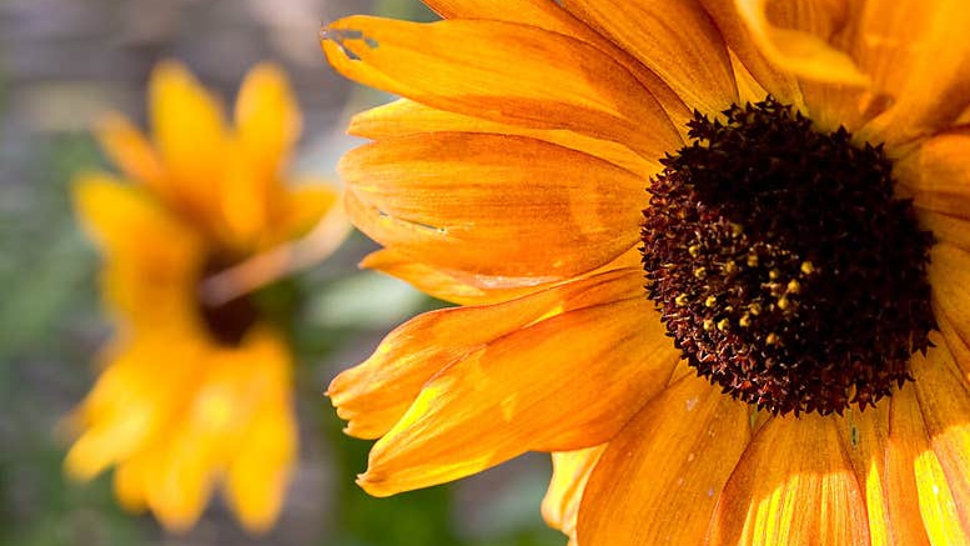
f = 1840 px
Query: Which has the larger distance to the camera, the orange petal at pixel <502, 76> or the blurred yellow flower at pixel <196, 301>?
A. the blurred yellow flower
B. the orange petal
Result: A
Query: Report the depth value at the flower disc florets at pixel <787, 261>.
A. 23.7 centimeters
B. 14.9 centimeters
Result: A
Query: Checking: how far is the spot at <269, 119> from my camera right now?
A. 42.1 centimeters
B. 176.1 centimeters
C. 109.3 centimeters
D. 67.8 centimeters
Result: A
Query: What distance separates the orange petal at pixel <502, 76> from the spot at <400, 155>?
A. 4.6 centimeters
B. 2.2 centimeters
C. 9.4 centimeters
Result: B
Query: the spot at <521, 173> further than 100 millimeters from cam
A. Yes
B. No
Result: A
